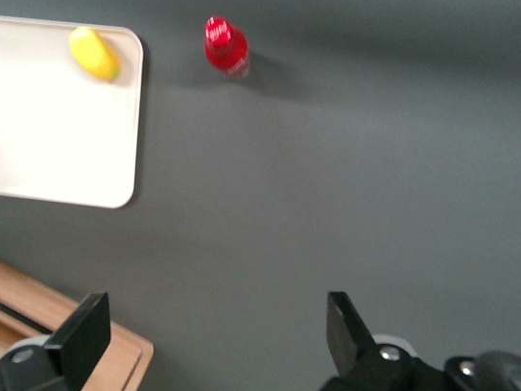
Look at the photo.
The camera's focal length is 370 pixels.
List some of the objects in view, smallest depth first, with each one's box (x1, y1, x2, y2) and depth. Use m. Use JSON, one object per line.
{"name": "red bottle", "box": [204, 16, 249, 79], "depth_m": 0.386}
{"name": "yellow lemon", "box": [69, 27, 120, 82], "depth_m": 0.508}

